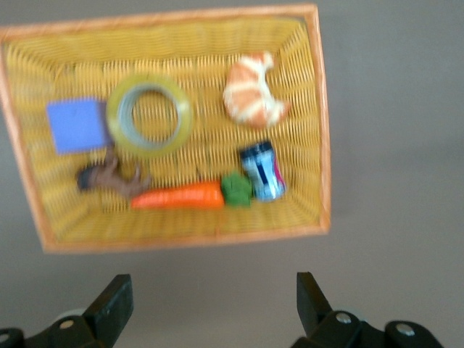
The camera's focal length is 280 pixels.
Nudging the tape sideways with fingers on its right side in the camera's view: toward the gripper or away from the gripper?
away from the gripper

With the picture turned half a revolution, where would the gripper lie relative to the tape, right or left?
left

